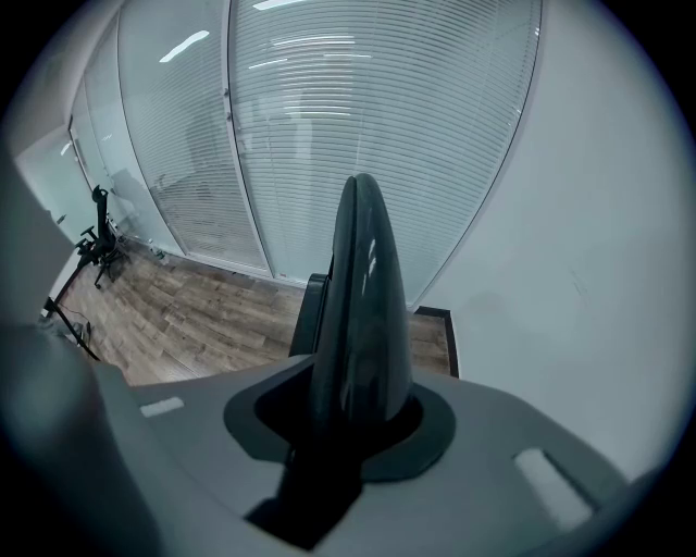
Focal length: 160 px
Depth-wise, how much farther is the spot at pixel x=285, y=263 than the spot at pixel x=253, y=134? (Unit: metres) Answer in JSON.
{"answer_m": 0.592}
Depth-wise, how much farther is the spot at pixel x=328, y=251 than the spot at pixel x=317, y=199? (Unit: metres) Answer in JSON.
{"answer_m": 0.230}
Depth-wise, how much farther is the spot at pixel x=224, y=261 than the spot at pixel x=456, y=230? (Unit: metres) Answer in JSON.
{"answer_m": 0.510}
